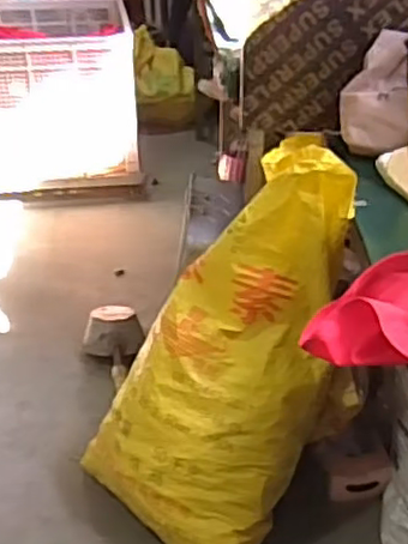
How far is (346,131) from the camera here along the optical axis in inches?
57.42

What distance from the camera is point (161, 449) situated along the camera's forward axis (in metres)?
1.456

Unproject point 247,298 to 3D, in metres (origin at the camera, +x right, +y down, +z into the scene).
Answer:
(0.082, 0.053, 1.396)

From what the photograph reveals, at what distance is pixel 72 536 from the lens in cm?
160.2

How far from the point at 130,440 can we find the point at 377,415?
0.589 meters

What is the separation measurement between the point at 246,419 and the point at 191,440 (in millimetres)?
116

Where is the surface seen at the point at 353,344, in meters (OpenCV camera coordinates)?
(0.182, 0.089, 0.897)

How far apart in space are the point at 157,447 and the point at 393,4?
96.9 cm

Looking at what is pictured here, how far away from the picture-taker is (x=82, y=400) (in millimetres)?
2050

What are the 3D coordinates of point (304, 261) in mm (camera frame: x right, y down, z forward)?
(179, -15, 1332)

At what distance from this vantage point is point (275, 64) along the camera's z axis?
1.534 m

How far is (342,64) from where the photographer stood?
5.062 ft

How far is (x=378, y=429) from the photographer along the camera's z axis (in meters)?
1.688

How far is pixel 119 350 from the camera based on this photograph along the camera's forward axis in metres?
2.129

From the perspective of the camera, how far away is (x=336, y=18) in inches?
59.01

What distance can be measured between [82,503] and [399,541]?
2.381 feet
